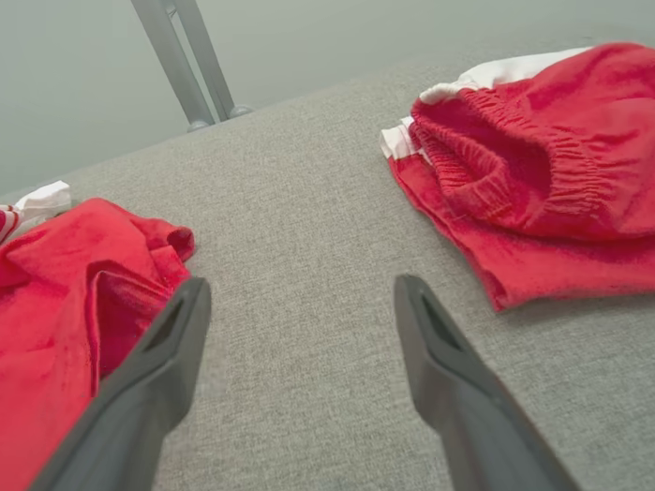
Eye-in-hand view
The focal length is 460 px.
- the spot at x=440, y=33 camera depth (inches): 27.3
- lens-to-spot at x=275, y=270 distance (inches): 9.6
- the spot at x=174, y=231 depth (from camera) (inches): 9.9
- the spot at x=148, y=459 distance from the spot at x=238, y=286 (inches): 6.8
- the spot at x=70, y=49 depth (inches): 23.6
